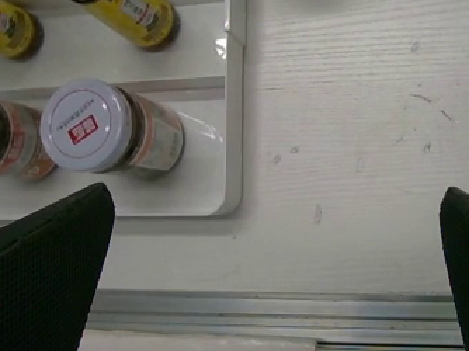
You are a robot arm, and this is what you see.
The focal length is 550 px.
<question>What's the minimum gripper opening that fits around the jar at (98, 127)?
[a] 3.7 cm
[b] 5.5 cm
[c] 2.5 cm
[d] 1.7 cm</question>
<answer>b</answer>
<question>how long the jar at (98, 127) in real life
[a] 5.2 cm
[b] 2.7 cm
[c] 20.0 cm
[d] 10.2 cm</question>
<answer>d</answer>
